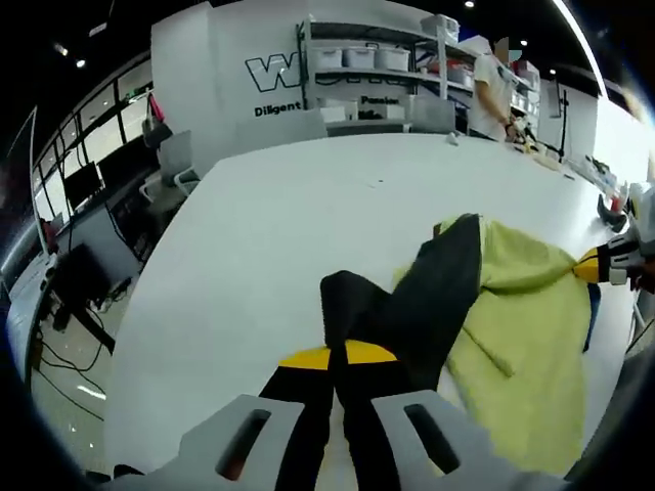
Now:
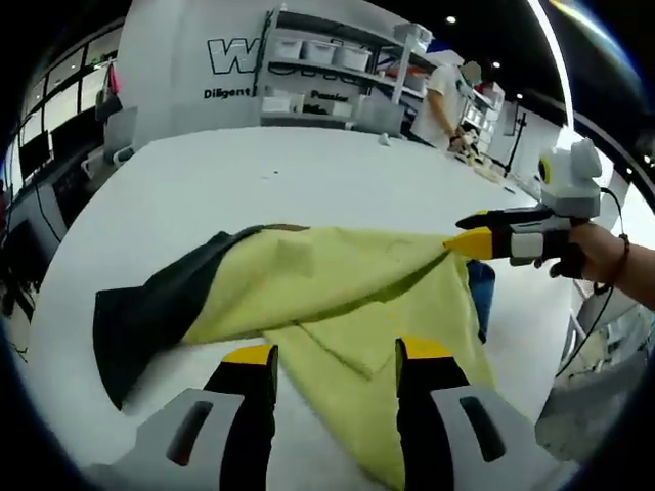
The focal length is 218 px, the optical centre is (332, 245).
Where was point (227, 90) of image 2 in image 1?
[278, 106]
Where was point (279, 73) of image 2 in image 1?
[326, 83]
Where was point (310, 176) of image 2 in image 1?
[410, 183]
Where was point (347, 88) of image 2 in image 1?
[394, 90]
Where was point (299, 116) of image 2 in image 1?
[356, 123]
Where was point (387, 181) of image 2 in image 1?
[474, 182]
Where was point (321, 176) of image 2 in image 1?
[420, 182]
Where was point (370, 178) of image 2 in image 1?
[460, 181]
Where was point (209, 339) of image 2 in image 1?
hidden
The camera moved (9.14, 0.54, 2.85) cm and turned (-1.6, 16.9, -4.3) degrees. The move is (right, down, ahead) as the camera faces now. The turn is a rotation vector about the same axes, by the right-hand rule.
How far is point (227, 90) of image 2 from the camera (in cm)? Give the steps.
Match in image 1: (278, 106)
Lens distortion: too large to triangulate
Depth ≈ 174.0 cm
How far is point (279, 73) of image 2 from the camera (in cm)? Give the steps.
Match in image 1: (326, 83)
Lens distortion: too large to triangulate
Depth ≈ 187.1 cm
